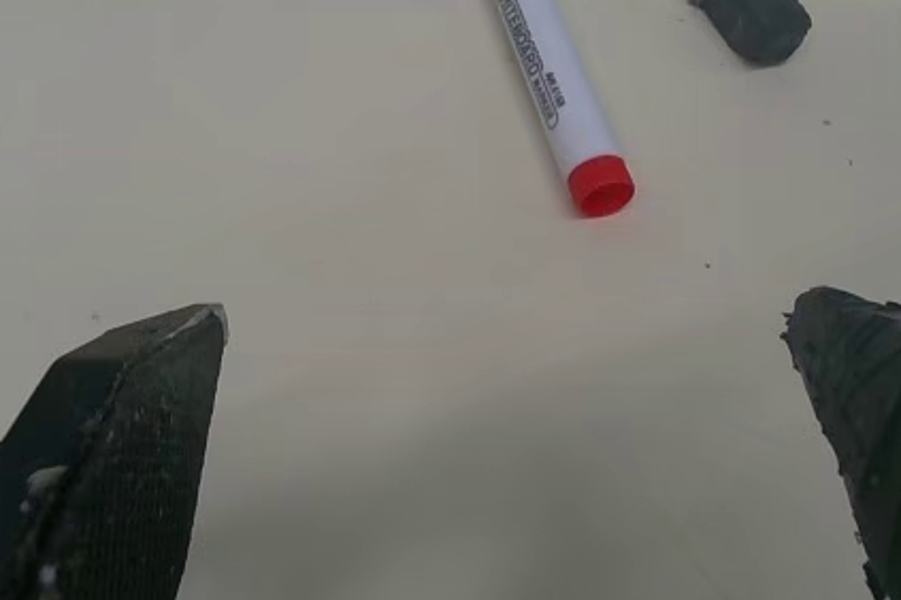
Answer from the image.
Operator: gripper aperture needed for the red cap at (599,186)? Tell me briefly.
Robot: Roughly 13 millimetres.
